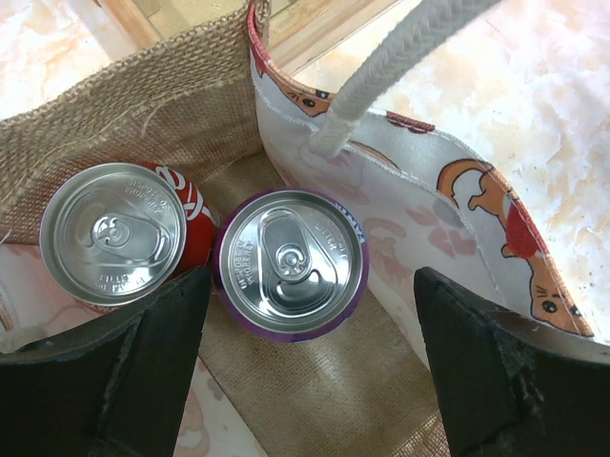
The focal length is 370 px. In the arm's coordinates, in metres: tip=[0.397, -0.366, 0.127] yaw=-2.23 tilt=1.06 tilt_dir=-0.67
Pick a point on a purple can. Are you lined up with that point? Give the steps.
Purple can: at (291, 252)
Going straight down, the gripper lands at: (312, 276)
Error right in the image ≈ -0.009 m
Error up in the image ≈ 0.008 m
Image right, in the arm's axes = (cos(yaw), sin(yaw)) = (cos(-2.23), sin(-2.23)) = (-0.612, -0.790)
Image up, in the arm's axes = (-sin(yaw), cos(yaw)) = (0.790, -0.612)
Move = error right × image right + error up × image up = -0.009 × (-0.612, -0.790) + 0.008 × (0.790, -0.612) = (0.012, 0.002) m
Target = tip + move = (0.397, -0.366) + (0.012, 0.002) = (0.409, -0.364) m
Distance to move = √(0.012² + 0.002²) = 0.012 m
Lined up (within 0.02 m)? 0.012 < 0.02, so yes
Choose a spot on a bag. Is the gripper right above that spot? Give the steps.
Bag: at (348, 392)
Going straight down, the gripper lands at: (312, 276)
Error right in the image ≈ 0.024 m
Error up in the image ≈ -0.069 m
Image right, in the arm's axes = (cos(yaw), sin(yaw)) = (cos(-2.23), sin(-2.23)) = (-0.612, -0.790)
Image up, in the arm's axes = (-sin(yaw), cos(yaw)) = (0.790, -0.612)
Move = error right × image right + error up × image up = 0.024 × (-0.612, -0.790) + (-0.069) × (0.790, -0.612) = (-0.069, 0.023) m
Target = tip + move = (0.397, -0.366) + (-0.069, 0.023) = (0.328, -0.343) m
Distance to move = √((-0.069)² + 0.023²) = 0.073 m
Lined up (within 0.02 m)? 0.073 ≥ 0.02, so no
